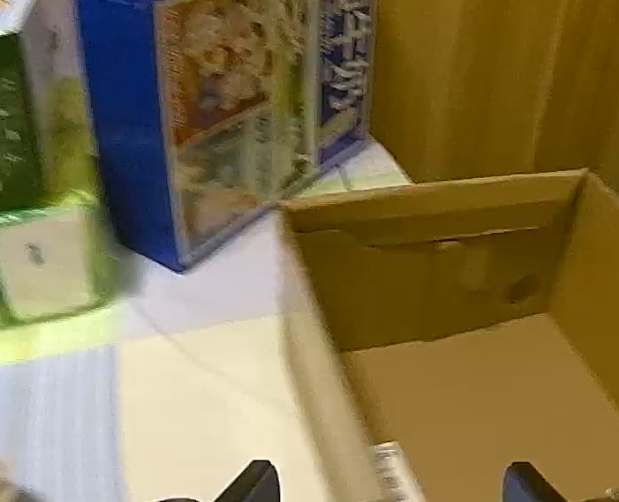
Q1. what is distance of the point at (583, 446) to the camera
A1. roughly 39.0 centimetres

Q2. Estimate the distance from the camera to the point at (395, 64).
A2. roughly 72.2 centimetres

Q3. Distance of the point at (594, 228) relative to the point at (147, 132)?
A3. roughly 32.1 centimetres

Q4. What's the length of the vector from the point at (330, 161) to the point at (583, 446)?
A4. roughly 38.1 centimetres

Q5. Estimate how far from the lens the point at (163, 303) is.
A5. roughly 50.3 centimetres

Q6. How far away does the point at (313, 390) sit from the point where this was shot?
A6. roughly 33.9 centimetres

Q7. Is the point at (330, 161) in front of the point at (594, 228), as seen from the camera? (Y/N)
A7. N

